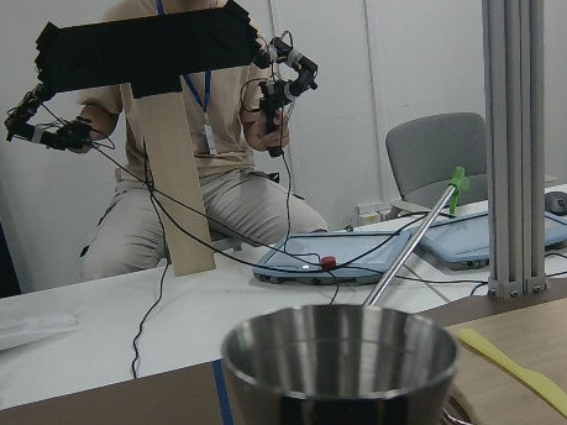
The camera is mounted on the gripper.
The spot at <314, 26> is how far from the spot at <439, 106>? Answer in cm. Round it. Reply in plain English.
The real-world distance between the spot at <439, 106> and the spot at <314, 26> is approximately 72cm.
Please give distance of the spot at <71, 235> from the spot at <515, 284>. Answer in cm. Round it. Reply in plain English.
Straight-line distance, the spot at <71, 235> to the spot at <515, 284>: 216cm.
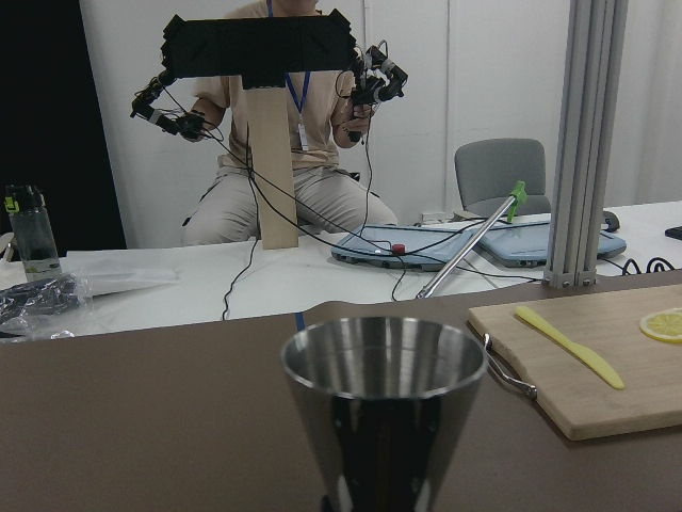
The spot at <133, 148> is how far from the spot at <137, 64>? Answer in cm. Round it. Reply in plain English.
The real-world distance between the spot at <137, 64> and the spot at <133, 148> is approximately 38cm.
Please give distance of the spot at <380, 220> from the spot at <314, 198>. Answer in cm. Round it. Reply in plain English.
Straight-line distance, the spot at <380, 220> to the spot at <314, 198>: 24cm.
